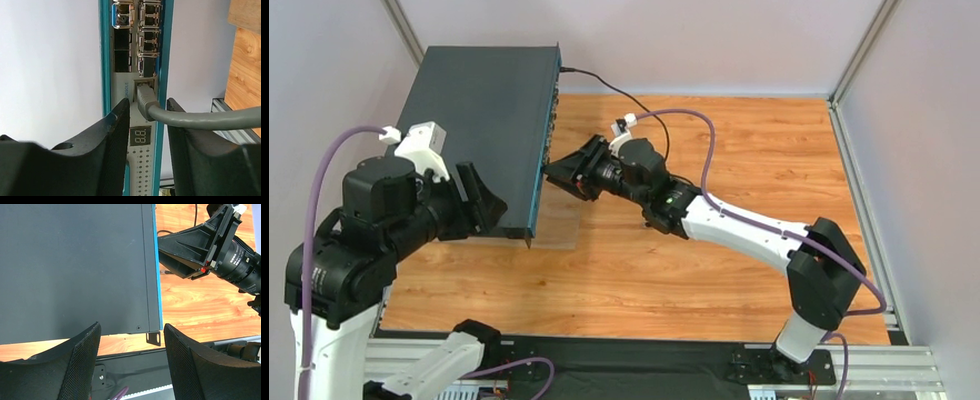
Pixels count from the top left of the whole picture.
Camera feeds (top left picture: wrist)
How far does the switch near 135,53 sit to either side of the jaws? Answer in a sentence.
It's 0.8 centimeters left.
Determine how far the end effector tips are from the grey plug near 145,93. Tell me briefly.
Estimated at 1.9 centimeters.
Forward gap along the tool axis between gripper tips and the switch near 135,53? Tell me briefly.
1.9 centimeters forward.
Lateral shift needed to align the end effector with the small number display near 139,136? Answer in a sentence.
My estimate is 0.6 centimeters left.
